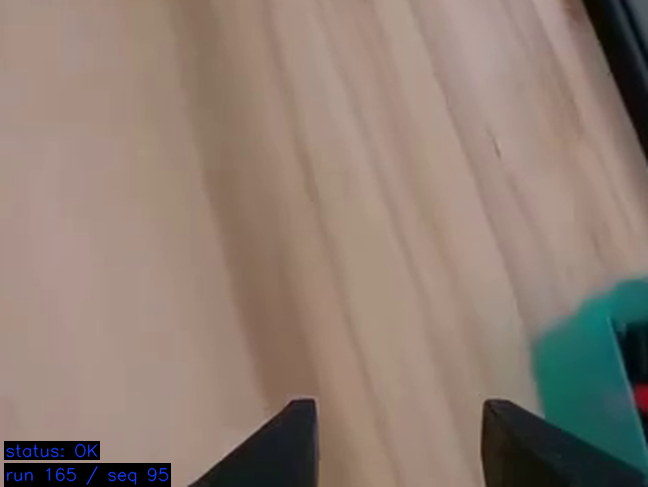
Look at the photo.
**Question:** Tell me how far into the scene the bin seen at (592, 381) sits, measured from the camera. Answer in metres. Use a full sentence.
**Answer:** The picture puts the bin seen at (592, 381) at a depth of 0.310 meters.

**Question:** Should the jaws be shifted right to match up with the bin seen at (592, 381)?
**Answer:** Yes

